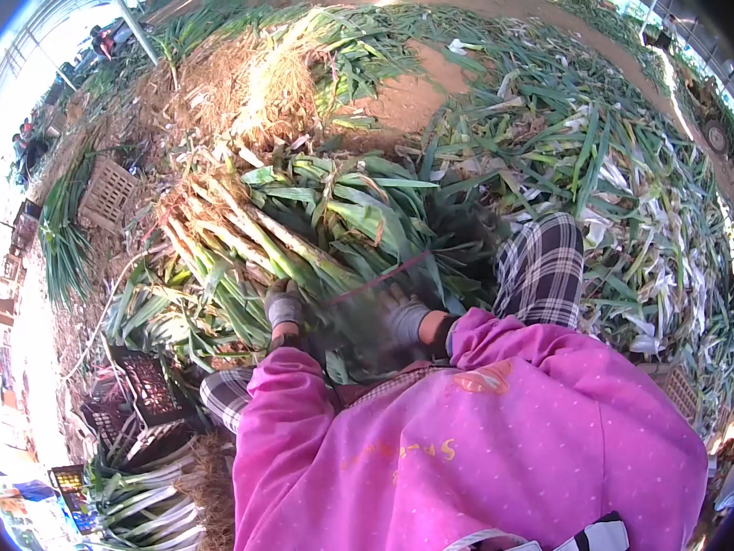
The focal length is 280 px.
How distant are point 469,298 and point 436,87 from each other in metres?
1.176

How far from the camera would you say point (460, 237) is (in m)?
0.840

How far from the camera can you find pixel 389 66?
1158 millimetres

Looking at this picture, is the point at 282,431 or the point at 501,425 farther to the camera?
the point at 282,431

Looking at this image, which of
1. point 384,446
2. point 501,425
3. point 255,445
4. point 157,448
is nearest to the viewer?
point 501,425

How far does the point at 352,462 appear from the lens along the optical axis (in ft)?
0.786

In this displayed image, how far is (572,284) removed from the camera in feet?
1.152

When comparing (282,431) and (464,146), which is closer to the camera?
(282,431)

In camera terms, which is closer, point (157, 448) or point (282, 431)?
point (282, 431)

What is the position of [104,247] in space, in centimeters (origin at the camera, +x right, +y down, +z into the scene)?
(-152.6, -18.0, 110.4)

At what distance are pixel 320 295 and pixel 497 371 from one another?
18.28 inches

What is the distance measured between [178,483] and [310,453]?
71.5cm

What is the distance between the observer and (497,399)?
0.772ft

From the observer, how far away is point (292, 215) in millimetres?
817

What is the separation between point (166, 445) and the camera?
0.769 metres

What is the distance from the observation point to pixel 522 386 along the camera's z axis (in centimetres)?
23.2

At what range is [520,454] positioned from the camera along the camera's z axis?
15.8 centimetres

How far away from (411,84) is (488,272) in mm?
1052

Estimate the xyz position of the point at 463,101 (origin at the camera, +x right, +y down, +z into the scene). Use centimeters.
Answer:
(44.2, -79.8, 106.3)

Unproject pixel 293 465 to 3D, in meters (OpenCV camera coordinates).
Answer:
(-0.081, 0.208, 0.252)

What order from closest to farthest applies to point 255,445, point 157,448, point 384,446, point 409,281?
point 384,446
point 255,445
point 409,281
point 157,448

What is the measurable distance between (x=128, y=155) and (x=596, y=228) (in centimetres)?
246.4

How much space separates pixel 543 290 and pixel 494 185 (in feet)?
2.370
